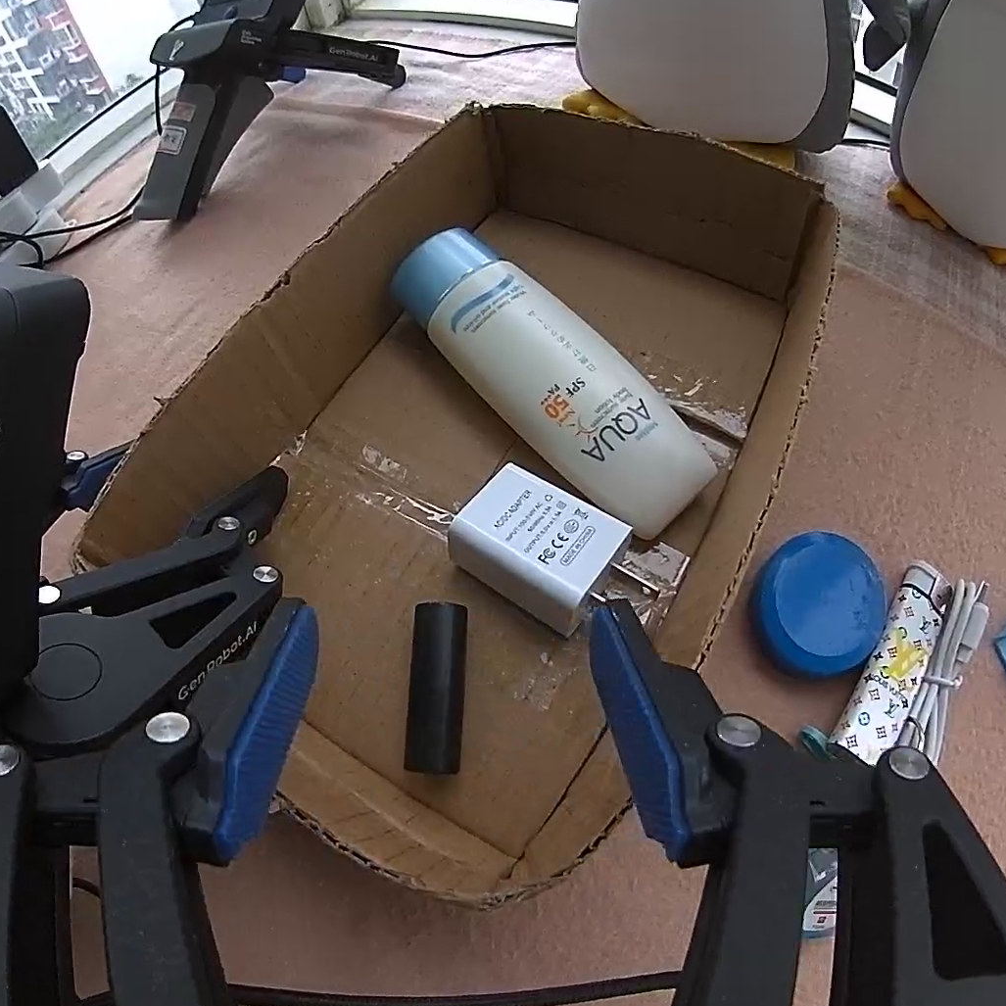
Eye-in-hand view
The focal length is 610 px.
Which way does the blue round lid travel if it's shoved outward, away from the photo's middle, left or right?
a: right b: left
a
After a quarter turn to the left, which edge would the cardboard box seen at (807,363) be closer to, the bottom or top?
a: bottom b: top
b
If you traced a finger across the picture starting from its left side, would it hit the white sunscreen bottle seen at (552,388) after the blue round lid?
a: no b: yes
a
